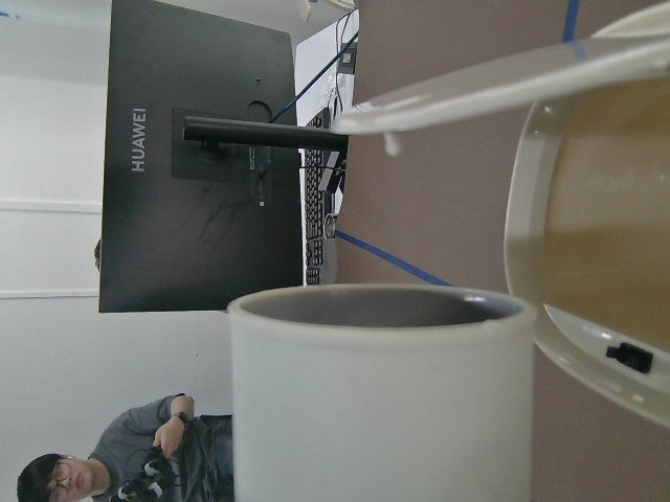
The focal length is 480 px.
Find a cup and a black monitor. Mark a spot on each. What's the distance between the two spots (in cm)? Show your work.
Cup: at (380, 392), depth ~ 10.9 cm
Black monitor: at (203, 230), depth ~ 77.4 cm
Difference across the image ~ 23.1 cm
Depth difference = 77.4 - 10.9 = 66.5 cm
Distance = sqrt(difference across the image**2 + depth difference**2) = sqrt(23.1**2 + 66.5**2) = 70.4 cm
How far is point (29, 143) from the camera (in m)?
2.232
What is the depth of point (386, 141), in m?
0.612
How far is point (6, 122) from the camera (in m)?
2.185
